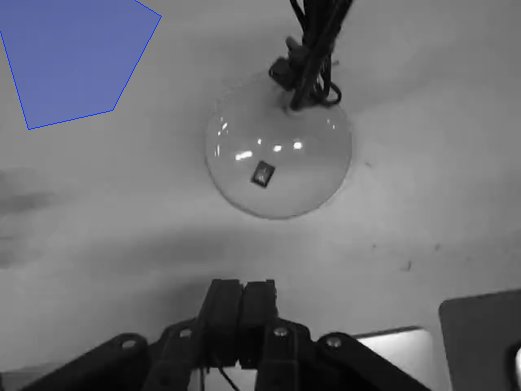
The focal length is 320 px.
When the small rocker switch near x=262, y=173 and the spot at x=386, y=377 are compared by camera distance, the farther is the small rocker switch near x=262, y=173.
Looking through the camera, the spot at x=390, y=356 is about 287 mm away.
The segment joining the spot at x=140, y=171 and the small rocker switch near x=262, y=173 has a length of 124 mm.
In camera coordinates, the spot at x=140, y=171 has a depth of 303 mm.
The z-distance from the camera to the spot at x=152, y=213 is 300 mm.
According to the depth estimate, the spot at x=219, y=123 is 298 mm from the camera.
